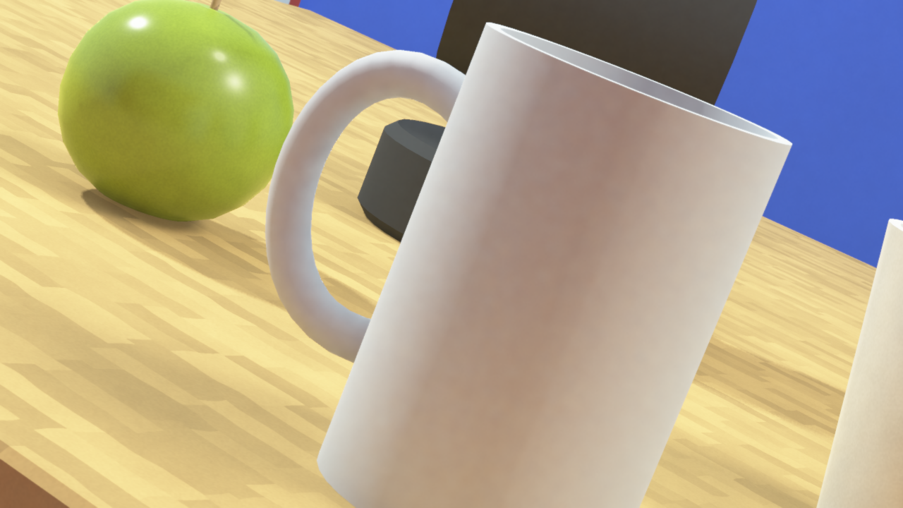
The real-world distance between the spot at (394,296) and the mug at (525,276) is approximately 3.2 centimeters.
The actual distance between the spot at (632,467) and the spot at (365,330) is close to 6.6 centimeters.
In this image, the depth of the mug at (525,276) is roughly 36.7 centimeters.
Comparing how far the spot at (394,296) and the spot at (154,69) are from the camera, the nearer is the spot at (394,296).
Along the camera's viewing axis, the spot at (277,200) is 41.9 centimeters out.
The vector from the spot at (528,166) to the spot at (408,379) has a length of 4.8 centimeters.
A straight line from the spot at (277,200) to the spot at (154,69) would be 13.1 centimeters long.
